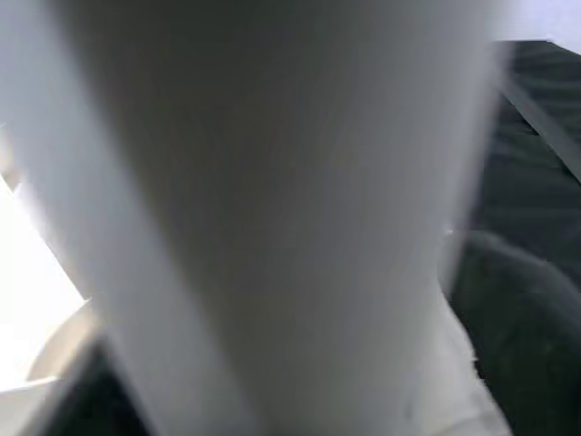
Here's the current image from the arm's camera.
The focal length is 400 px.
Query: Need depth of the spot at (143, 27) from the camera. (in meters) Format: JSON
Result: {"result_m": 0.057}
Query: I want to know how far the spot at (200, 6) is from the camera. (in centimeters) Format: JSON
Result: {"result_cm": 5.0}
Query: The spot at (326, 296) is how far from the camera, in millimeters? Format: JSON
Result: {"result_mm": 59}
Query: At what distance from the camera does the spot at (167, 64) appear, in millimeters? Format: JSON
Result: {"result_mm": 48}
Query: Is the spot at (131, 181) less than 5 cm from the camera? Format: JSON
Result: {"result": false}
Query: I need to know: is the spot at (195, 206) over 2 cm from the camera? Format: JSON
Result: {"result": true}
